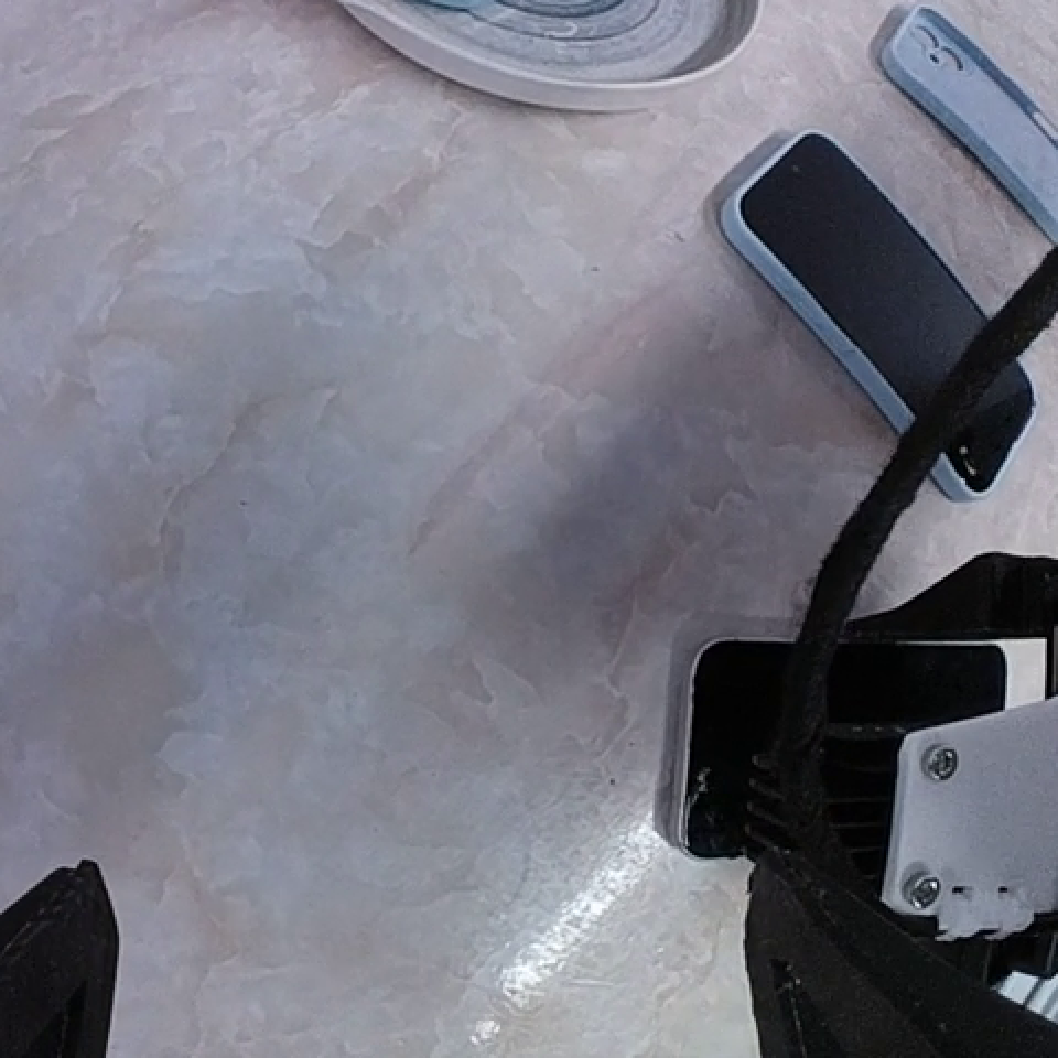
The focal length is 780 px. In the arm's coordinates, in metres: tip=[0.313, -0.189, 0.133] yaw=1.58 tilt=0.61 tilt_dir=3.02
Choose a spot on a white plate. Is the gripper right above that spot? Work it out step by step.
White plate: at (549, 54)
Spot straight below the gripper: (386, 769)
Gap right in the picture ≈ 0.063 m
Gap up in the picture ≈ 0.245 m
Picture right, in the arm's axes = (cos(yaw), sin(yaw)) = (cos(1.58), sin(1.58)) = (-0.009, 1.000)
Picture up, in the arm's axes = (-sin(yaw), cos(yaw)) = (-1.000, -0.009)
Move = gap right * picture right + gap up * picture up = 0.063 * (-0.009, 1.000) + 0.245 * (-1.000, -0.009) = (-0.246, 0.061) m
Target = tip + move = (0.313, -0.189) + (-0.246, 0.061) = (0.067, -0.128) m
Distance to move = sqrt((-0.246)^2 + 0.061^2) = 0.253 m
Lined up (within 0.02 m)? 0.253 >= 0.02, so no
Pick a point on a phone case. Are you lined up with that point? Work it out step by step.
Phone case: at (931, 56)
Spot straight below the gripper: (386, 769)
Gap right in the picture ≈ 0.281 m
Gap up in the picture ≈ 0.312 m
Picture right, in the arm's axes = (cos(yaw), sin(yaw)) = (cos(1.58), sin(1.58)) = (-0.009, 1.000)
Picture up, in the arm's axes = (-sin(yaw), cos(yaw)) = (-1.000, -0.009)
Move = gap right * picture right + gap up * picture up = 0.281 * (-0.009, 1.000) + 0.312 * (-1.000, -0.009) = (-0.315, 0.278) m
Target = tip + move = (0.313, -0.189) + (-0.315, 0.278) = (-0.002, 0.089) m
Distance to move = sqrt((-0.315)^2 + 0.278^2) = 0.420 m
Lined up (within 0.02 m)? 0.420 >= 0.02, so no
